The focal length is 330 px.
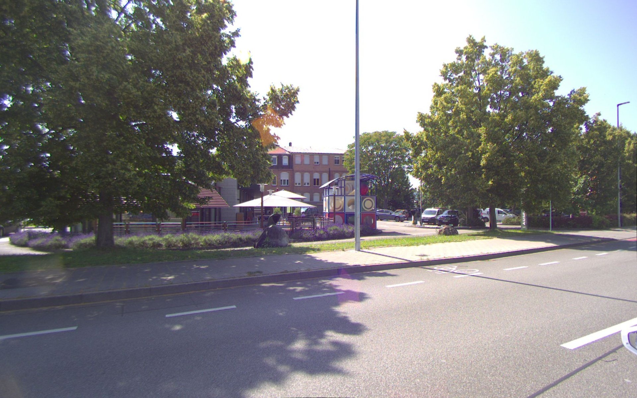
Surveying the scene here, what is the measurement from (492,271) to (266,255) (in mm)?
5651

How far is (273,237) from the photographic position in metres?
11.5

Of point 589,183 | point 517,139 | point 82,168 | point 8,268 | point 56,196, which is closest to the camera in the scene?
point 8,268

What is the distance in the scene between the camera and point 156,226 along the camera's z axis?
637 inches

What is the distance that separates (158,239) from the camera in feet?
51.0

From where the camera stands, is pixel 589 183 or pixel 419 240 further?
pixel 589 183

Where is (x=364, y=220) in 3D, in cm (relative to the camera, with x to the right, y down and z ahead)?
(337, 140, 2555)

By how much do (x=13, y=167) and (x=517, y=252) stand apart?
14.7 metres

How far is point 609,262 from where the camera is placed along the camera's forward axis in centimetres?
904

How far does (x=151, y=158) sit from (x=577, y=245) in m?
16.2

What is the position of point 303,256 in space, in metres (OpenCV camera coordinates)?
(-0.47, 1.45, 9.00)

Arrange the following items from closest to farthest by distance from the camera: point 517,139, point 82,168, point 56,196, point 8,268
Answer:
point 8,268 < point 82,168 < point 56,196 < point 517,139

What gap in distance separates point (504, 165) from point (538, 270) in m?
11.3

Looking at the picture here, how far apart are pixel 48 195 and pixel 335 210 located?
17.7 metres

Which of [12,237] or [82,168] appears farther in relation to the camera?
[12,237]

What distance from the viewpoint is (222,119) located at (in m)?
9.97

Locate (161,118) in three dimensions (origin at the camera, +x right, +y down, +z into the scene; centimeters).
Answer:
(-362, -180, 742)

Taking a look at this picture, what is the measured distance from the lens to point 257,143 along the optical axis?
10.5 meters

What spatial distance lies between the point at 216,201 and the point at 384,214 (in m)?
25.7

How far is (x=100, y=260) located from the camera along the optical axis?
761cm

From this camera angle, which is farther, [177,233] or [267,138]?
[177,233]

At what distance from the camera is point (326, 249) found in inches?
399

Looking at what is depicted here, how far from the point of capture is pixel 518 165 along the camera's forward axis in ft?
54.3
